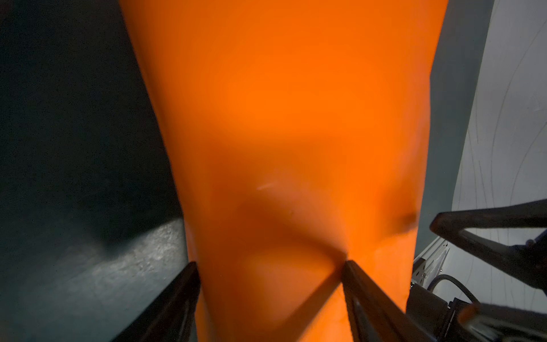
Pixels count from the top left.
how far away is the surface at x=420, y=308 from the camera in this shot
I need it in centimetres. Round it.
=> 35 centimetres.
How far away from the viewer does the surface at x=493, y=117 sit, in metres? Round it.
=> 0.44 metres.
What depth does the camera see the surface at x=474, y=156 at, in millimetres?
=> 476 millimetres.
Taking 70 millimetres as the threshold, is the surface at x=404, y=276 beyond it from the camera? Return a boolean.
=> True
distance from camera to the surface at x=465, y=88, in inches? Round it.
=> 15 inches.
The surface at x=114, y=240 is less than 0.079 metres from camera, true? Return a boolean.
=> False
